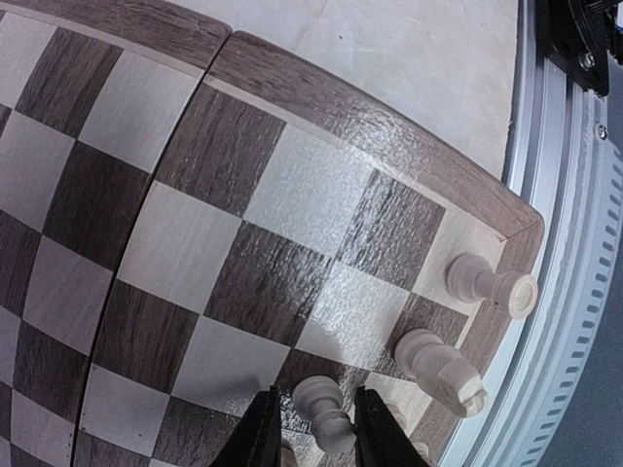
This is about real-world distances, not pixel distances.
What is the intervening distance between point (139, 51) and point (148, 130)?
0.086ft

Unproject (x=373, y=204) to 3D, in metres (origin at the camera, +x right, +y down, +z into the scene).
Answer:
(0.019, -0.009, 0.104)

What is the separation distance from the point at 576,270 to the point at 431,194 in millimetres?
137

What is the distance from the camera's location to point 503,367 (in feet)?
0.519

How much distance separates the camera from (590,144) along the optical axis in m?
0.160

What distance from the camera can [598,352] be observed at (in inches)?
7.15

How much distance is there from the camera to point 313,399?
98 millimetres

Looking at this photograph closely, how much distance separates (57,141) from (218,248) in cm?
6.1

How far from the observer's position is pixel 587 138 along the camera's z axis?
16.0 centimetres

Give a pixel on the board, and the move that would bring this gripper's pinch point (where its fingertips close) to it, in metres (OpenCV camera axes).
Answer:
[293,106], offset (-0.007, -0.088, 0.002)

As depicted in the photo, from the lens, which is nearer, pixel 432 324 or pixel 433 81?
pixel 432 324

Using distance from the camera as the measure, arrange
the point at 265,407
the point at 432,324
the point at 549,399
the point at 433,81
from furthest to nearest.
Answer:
the point at 549,399 > the point at 433,81 > the point at 432,324 > the point at 265,407

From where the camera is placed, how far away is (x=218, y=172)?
0.093 meters

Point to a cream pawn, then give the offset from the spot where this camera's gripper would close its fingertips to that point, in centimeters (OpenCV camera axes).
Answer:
[326, 413], offset (0.3, 0.0, -0.6)

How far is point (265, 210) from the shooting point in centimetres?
9.7

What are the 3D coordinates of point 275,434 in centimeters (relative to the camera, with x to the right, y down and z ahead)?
(-1.0, 5.5, 8.4)

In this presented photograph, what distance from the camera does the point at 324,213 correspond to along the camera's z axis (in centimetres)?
10.1

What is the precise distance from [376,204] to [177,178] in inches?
2.34
